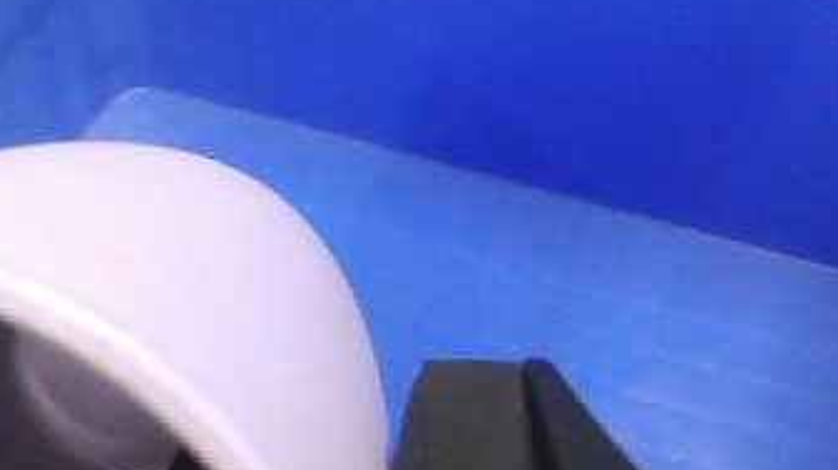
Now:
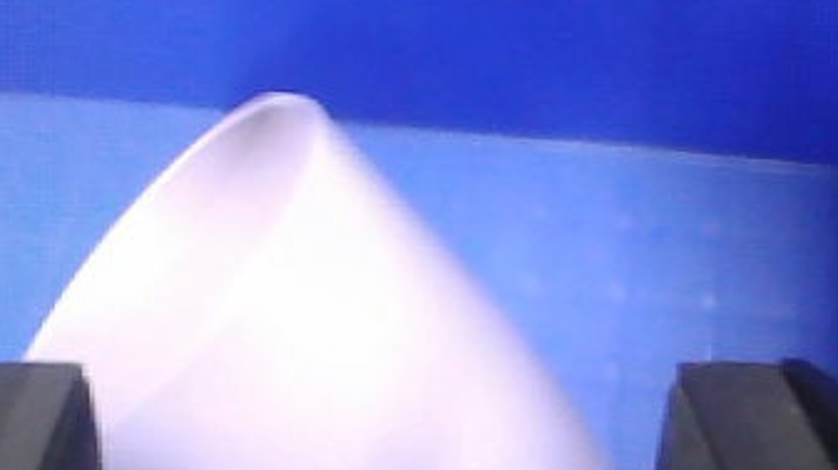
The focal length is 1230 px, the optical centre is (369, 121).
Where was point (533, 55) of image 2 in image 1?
[800, 193]
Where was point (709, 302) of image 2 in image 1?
out of view
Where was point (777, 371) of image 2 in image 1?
on the gripper
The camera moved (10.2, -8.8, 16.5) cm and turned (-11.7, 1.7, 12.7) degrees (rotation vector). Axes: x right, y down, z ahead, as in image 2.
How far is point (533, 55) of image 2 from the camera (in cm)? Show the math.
In image 1: (800, 193)
Lens distortion: small
Without the rotation = (800, 193) rotated by (11.7, -1.7, -12.7) degrees = (744, -151)
Disparity in x = 744 - 533 = 211 px
Pixels from centre = 744 - 369 = 375 px
Depth = (focal length * move right - pixels from centre * move ahead) / disparity = (1230 * 10.2 - 375 * 16.5) / 211 = (12546 - 6187.5) / 211 = 6358.5 / 211 = 30.1 cm
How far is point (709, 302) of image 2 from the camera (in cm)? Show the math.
In image 1: out of view, so can't triangulate
Estimated depth: about 30.9 cm
